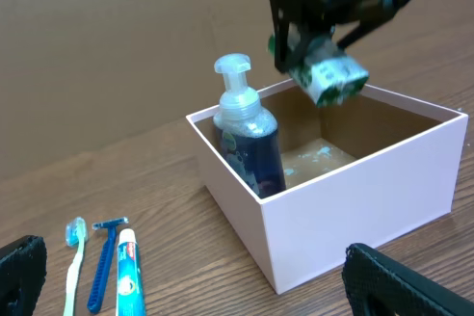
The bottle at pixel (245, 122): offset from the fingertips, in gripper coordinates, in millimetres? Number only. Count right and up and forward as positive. 48, -39, 201
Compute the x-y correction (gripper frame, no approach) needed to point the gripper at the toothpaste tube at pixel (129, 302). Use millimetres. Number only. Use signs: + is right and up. -56, -170
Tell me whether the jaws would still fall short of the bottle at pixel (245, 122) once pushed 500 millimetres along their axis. No.
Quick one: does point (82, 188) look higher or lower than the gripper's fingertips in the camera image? Higher.
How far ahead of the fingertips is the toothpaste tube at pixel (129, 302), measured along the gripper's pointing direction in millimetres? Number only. 111
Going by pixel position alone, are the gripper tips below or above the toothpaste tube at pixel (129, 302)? Above.
